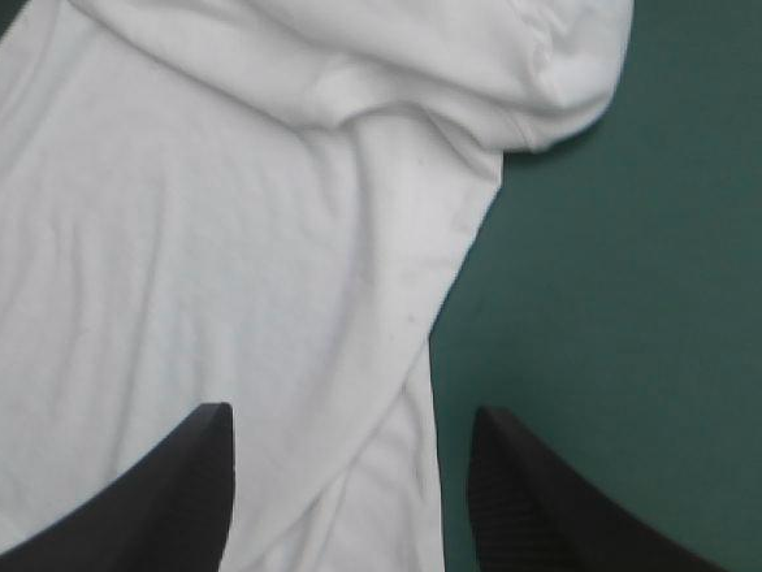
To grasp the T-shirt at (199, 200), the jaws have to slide left.
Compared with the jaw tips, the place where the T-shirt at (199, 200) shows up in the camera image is higher.
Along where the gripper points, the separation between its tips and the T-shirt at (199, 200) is 293 mm.
